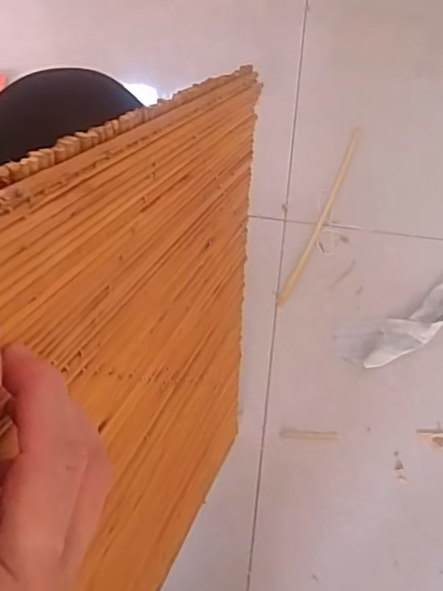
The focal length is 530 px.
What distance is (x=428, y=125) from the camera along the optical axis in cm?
85.9

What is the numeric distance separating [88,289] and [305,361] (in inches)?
19.15

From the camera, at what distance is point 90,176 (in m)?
0.221

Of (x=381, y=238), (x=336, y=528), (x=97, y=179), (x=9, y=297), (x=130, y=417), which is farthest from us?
(x=381, y=238)

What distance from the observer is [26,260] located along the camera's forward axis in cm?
19.0

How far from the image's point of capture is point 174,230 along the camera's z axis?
1.119 ft

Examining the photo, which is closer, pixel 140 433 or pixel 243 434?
pixel 140 433

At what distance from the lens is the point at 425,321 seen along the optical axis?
698 mm

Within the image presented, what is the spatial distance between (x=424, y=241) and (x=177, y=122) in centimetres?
54.9

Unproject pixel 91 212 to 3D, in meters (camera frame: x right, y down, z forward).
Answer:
(-0.056, -0.036, 0.230)

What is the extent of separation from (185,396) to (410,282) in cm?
41.4

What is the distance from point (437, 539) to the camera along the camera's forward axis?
614mm

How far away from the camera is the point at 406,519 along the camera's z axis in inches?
24.43

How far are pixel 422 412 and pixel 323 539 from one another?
0.645 ft

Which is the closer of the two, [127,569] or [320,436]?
[127,569]

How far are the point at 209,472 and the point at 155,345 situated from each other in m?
0.278

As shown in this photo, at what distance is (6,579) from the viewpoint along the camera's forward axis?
0.494 feet

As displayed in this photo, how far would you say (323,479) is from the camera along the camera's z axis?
641 mm

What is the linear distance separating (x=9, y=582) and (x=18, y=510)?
1.8 cm

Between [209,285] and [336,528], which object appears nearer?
[209,285]

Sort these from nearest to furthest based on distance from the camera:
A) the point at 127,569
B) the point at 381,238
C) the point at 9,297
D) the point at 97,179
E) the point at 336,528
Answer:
the point at 9,297 < the point at 97,179 < the point at 127,569 < the point at 336,528 < the point at 381,238

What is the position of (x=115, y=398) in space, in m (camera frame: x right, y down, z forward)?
(-0.060, 0.058, 0.304)

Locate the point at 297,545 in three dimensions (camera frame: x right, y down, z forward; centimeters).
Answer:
(8.7, 28.5, 61.5)
